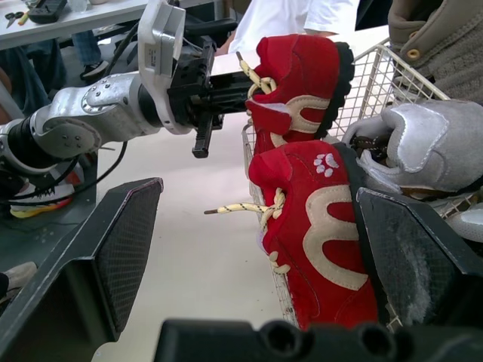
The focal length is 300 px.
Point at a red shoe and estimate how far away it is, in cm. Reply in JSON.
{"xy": [312, 237], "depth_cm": 18.2}
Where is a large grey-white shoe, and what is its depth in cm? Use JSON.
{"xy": [418, 150], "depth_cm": 15.9}
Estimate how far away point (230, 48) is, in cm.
88.6
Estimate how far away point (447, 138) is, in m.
0.156
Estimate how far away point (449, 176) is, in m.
0.163
